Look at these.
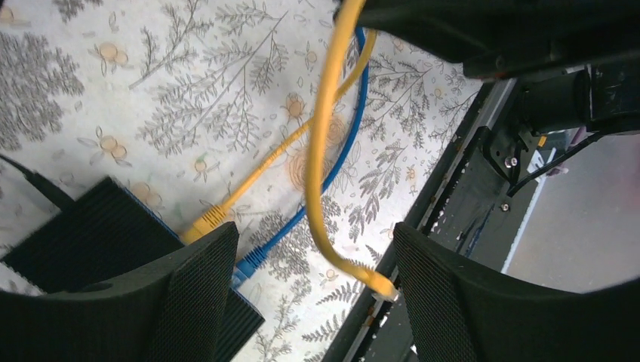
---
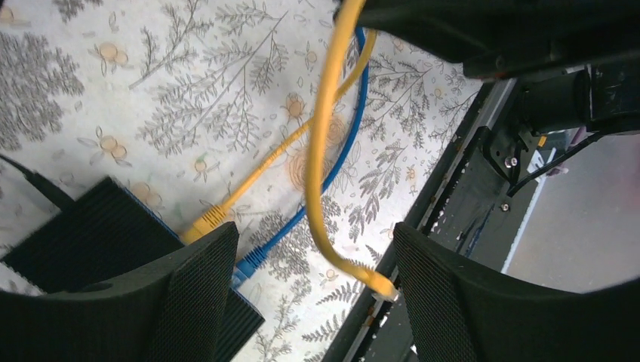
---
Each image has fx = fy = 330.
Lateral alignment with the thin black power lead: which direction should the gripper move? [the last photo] left
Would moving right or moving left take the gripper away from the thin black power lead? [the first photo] right
